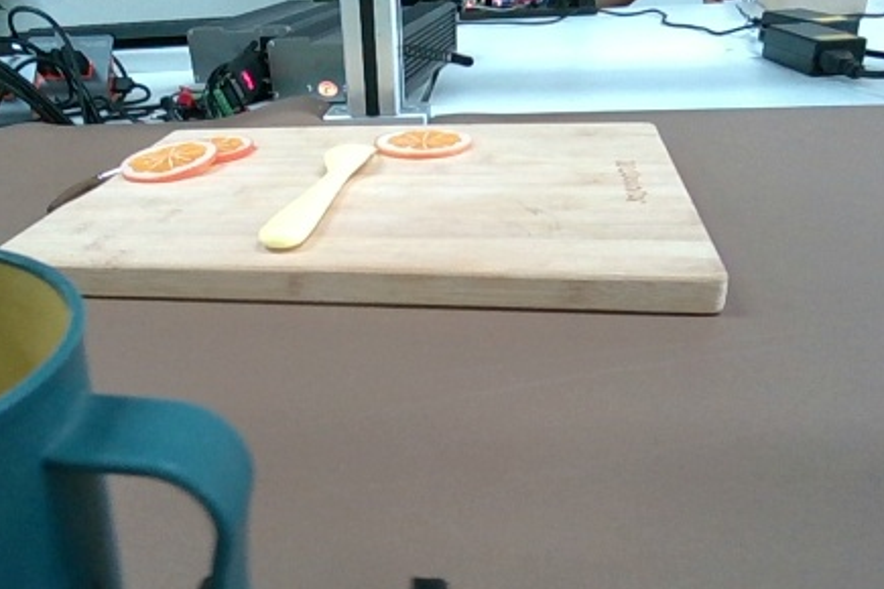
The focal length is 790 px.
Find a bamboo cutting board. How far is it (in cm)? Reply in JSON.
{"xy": [572, 218], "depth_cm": 36.6}
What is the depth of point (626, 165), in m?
0.43
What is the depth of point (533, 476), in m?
0.23
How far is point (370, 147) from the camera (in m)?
0.46
